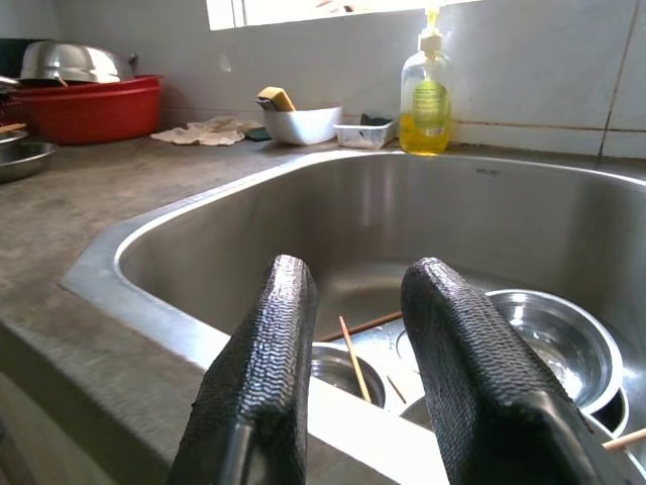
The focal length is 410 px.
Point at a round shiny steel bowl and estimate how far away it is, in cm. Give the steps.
Location: (570, 341)
Opposite edges: (527, 290), (614, 394)
Size in pixels = √((614 - 527)² + (394 - 290)²) = 136 px
Physical size ≈ 13.3 cm
Distance = focal length × physical size / size in pixels = 410 × 13.3 / 136 = 40.1 cm
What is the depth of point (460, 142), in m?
0.60
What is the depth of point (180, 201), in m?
0.43
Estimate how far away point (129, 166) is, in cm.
60.1
